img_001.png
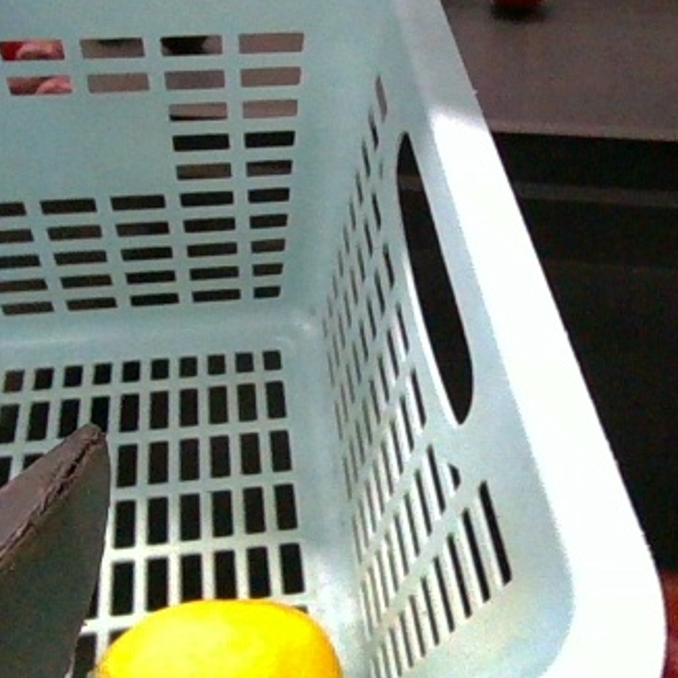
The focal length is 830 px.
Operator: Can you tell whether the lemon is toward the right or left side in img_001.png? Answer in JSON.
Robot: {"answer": "left"}
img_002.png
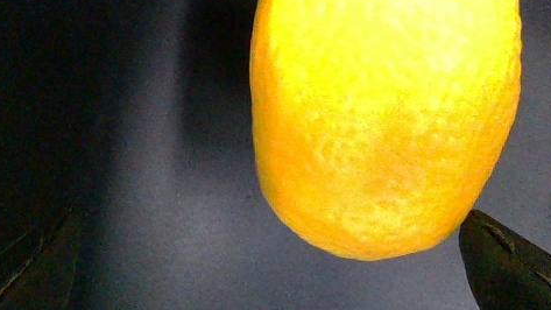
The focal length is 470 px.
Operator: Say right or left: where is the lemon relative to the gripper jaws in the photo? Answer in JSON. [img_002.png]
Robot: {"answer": "right"}
